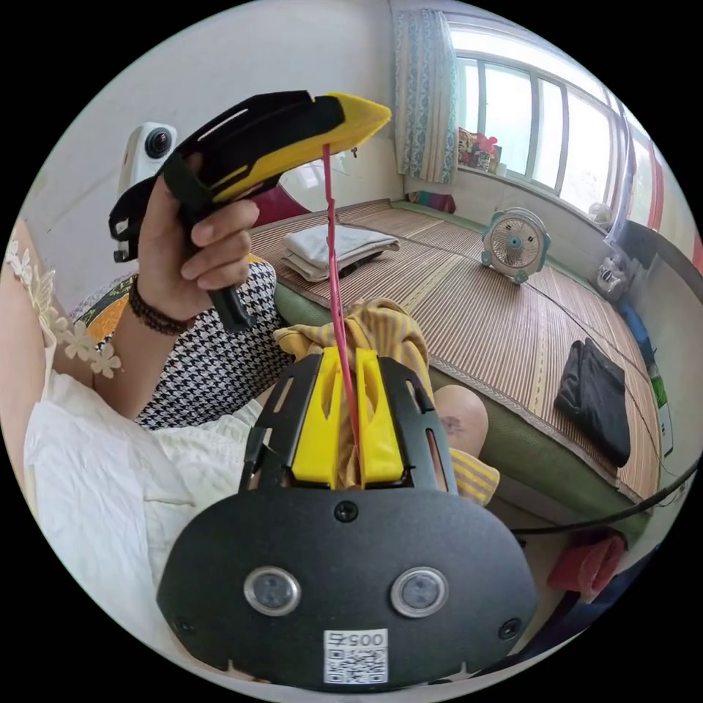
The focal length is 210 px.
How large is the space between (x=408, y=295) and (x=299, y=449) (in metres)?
0.61

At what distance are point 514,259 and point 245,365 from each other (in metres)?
1.16

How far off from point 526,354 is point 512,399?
0.595ft

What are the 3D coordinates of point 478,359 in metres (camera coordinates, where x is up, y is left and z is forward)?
(-0.010, -0.307, 0.453)

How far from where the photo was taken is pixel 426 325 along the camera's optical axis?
528 mm

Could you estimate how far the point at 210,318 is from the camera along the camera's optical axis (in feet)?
1.54

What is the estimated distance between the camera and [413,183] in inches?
58.96

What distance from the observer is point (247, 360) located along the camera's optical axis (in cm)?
64.1

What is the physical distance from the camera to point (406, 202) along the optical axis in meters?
1.60

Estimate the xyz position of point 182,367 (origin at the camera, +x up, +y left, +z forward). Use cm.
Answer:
(-3.2, 47.0, 44.8)

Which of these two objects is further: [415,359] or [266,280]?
[266,280]

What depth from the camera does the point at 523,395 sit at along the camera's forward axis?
0.38 m

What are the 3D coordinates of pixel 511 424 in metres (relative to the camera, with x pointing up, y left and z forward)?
(-0.151, -0.346, 0.358)

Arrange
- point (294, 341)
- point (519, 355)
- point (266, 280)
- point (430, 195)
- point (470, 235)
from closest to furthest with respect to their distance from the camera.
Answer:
point (294, 341), point (519, 355), point (266, 280), point (470, 235), point (430, 195)

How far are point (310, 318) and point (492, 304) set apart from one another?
0.60 metres

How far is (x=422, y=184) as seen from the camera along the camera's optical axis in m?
1.46

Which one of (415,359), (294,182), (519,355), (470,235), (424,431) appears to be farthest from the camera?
(470,235)

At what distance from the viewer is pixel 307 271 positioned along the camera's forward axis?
619 millimetres

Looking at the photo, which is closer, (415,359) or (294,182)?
(415,359)

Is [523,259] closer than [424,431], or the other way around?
[424,431]

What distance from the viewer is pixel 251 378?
681 millimetres

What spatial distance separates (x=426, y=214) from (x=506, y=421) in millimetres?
1668

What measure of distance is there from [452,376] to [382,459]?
420 millimetres
